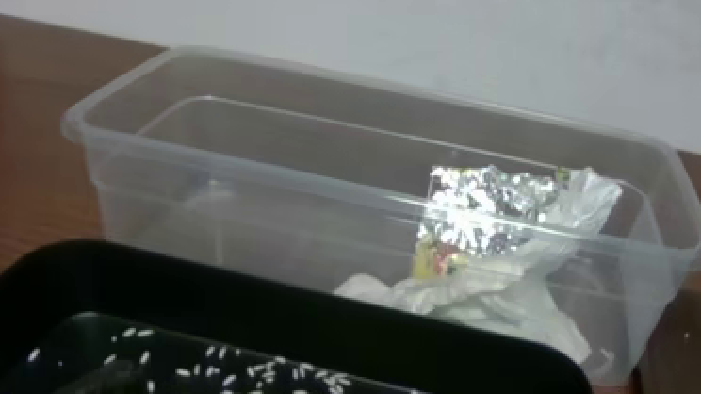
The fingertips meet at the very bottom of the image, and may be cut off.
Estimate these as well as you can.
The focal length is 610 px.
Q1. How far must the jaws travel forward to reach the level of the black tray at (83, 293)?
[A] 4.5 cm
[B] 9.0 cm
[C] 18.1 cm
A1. C

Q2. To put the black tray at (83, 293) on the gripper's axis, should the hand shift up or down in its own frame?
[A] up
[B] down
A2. B

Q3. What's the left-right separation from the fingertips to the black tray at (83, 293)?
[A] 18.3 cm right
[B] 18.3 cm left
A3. B

